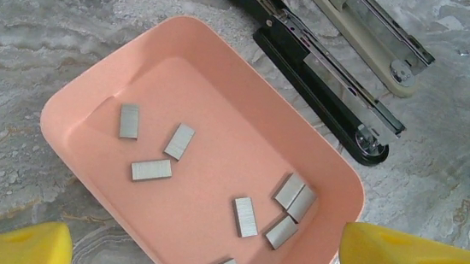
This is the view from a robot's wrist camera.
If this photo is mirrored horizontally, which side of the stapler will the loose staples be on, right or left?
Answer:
right
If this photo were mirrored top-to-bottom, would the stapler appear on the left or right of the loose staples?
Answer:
right
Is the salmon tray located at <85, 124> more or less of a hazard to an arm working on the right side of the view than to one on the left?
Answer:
less
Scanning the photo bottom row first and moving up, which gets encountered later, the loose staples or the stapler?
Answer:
the stapler
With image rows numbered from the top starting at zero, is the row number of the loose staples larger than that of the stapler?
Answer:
yes
